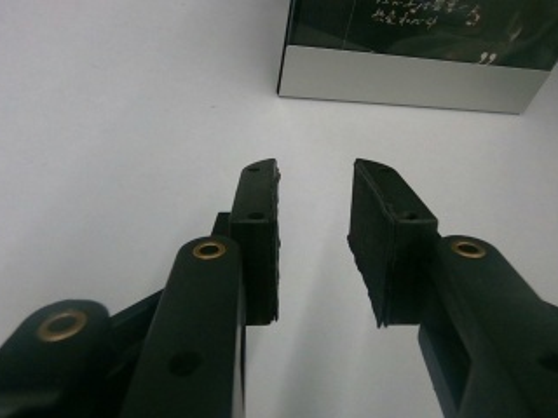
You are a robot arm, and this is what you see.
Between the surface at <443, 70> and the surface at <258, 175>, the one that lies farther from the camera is the surface at <443, 70>.
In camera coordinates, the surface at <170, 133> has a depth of 18.5 cm.
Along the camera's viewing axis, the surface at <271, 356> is 14.2 cm out.
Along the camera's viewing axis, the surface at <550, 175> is 21.3 cm out.
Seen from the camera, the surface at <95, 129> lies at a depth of 18.0 cm.
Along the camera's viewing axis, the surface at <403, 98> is 21.7 cm out.
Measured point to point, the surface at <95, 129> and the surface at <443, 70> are 18.4 cm apart.
